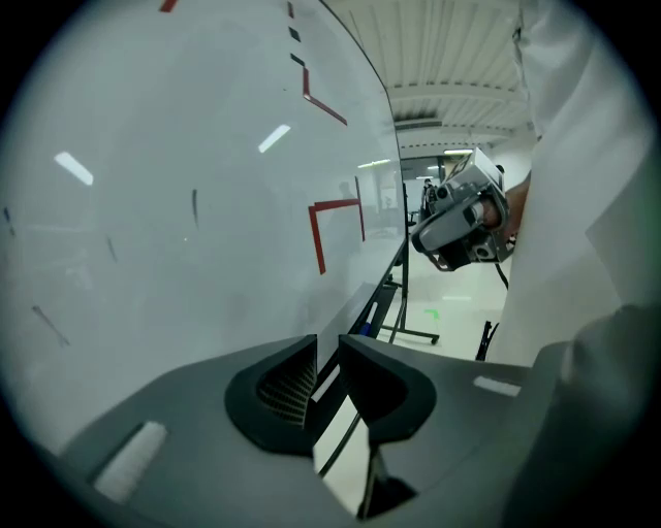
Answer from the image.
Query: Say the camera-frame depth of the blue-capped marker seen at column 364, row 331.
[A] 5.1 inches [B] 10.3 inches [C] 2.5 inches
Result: B
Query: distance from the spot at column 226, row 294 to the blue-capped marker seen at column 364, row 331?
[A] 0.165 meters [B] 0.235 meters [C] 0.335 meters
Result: B
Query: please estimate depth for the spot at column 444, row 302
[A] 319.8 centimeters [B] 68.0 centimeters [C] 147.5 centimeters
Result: C
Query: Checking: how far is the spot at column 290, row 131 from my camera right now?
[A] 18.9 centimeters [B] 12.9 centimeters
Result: B
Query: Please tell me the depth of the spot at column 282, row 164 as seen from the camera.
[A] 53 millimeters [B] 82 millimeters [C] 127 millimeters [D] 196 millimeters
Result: C
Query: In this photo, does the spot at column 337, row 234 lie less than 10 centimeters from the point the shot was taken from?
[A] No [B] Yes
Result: A
